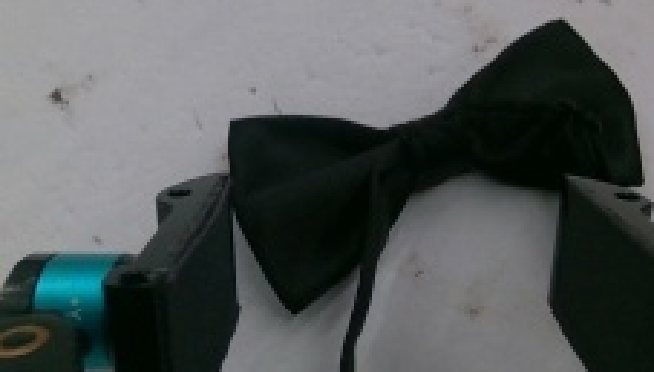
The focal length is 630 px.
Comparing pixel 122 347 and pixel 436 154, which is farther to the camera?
pixel 436 154

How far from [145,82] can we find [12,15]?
0.155 ft

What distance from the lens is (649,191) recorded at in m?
0.153

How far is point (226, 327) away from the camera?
9.9 cm

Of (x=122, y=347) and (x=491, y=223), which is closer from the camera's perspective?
(x=122, y=347)

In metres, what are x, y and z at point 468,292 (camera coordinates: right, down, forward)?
(0.032, 0.024, 0.143)

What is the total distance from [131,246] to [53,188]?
0.026 meters

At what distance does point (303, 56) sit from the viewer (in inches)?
6.75

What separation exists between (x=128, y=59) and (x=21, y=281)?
0.347 feet

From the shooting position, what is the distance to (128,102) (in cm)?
16.6

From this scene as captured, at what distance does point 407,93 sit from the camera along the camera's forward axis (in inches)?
6.53

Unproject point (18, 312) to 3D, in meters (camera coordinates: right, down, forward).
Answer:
(-0.037, 0.015, 0.075)

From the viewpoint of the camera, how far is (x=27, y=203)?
6.09 inches

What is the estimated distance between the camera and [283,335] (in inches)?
5.50

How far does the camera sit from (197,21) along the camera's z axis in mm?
177

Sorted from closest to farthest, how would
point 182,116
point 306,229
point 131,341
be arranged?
1. point 131,341
2. point 306,229
3. point 182,116

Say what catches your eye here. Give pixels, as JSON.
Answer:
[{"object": "bow tie", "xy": [445, 151]}]

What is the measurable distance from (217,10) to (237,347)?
0.095m
